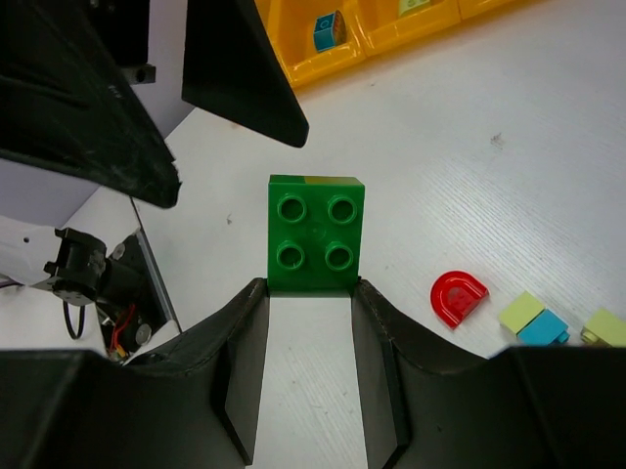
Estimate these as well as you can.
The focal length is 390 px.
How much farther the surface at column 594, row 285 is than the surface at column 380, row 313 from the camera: 0.212 meters.
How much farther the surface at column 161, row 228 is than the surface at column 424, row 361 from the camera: 0.558 meters.
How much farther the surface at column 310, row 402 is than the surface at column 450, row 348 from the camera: 0.315 meters.
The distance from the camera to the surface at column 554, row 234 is 0.344 meters.
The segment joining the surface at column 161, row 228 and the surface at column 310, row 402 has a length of 0.382 meters.
